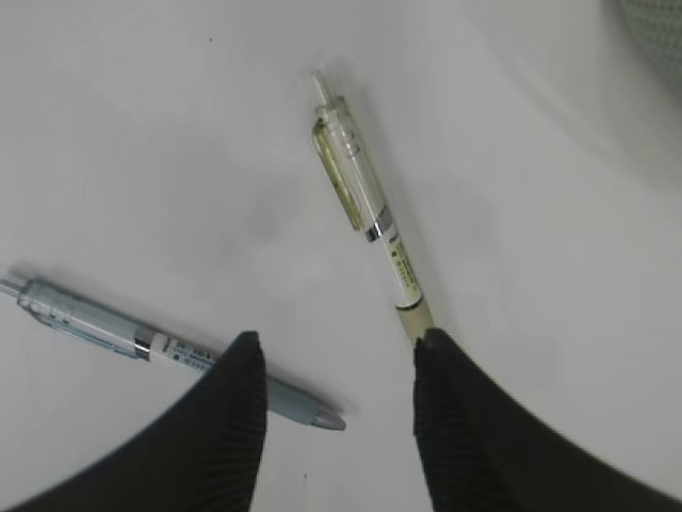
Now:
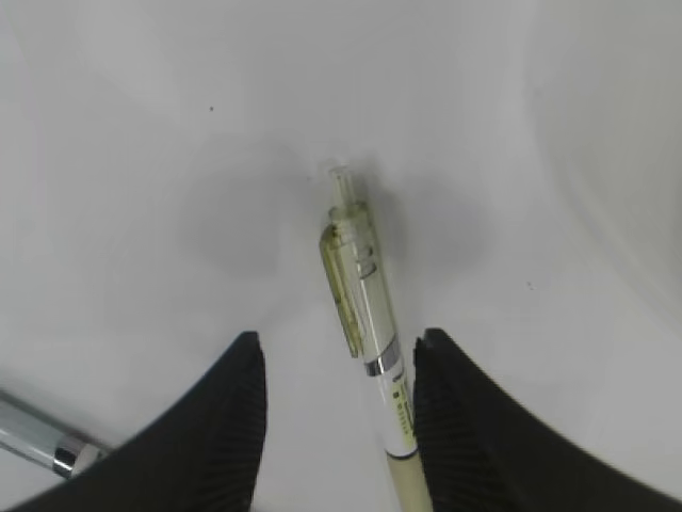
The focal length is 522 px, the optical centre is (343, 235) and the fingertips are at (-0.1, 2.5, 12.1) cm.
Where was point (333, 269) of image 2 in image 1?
[327, 158]
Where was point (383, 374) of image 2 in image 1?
[380, 237]
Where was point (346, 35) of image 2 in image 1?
out of view
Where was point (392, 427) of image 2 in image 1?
[395, 282]
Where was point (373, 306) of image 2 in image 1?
[363, 180]
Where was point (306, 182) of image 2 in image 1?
[293, 88]
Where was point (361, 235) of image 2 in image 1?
[343, 123]
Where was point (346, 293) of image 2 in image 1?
[342, 179]
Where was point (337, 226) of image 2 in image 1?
[323, 118]
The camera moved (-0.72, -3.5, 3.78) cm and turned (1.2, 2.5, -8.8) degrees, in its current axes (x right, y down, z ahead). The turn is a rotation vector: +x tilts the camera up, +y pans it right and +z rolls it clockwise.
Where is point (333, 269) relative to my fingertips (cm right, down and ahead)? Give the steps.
In image 1: (327, 158)
Lens distortion: small
Without the rotation = (327, 158) rotated by (-1.2, -2.5, 8.8) degrees = (315, 166)
Shift in y = 166 − 269 = -103 px
Pixels from centre = 166 − 235 = -69 px
Depth = (focal length × move down − pixels from centre × move ahead) / shift = (522 × (-3.5) − (-69) × 3.78) / (-103) = (-1827 − (-260.82)) / (-103) = -1566.18 / (-103) = 15.2 cm
Right of the camera = (x − centre x) × depth / focal length = (333 − 343) × 15.2 / 522 = -0.3 cm
Down from the camera = (y − centre y) × depth / focal length = (269 − 235) × 15.2 / 522 = 1.0 cm
Offset = (right, down, depth) − fingertips = (-0.3, 1.0, 15.2) − (-0.1, 2.5, 12.1) = (-0.2, -1.5, 3.1) cm
Would the fingertips close on that exact spot? no
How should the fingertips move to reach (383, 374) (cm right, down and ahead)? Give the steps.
In image 1: (380, 237)
Lens distortion: small
Without the rotation = (380, 237) rotated by (-1.2, -2.5, 8.8) degrees = (356, 252)
Shift in y = 252 − 374 = -122 px
Pixels from centre = 252 − 235 = 17 px
Depth = (focal length × move down − pixels from centre × move ahead) / shift = (522 × (-3.5) − 17 × 3.78) / (-122) = (-1827 − 64.26) / (-122) = -1891.26 / (-122) = 15.5 cm
Right of the camera = (x − centre x) × depth / focal length = (383 − 343) × 15.5 / 522 = 1.2 cm
Down from the camera = (y − centre y) × depth / focal length = (374 − 235) × 15.5 / 522 = 4.1 cm
Offset = (right, down, depth) − fingertips = (1.2, 4.1, 15.5) − (-0.1, 2.5, 12.1) = (1.3, 1.6, 3.4) cm
Would the fingertips close on that exact spot? no
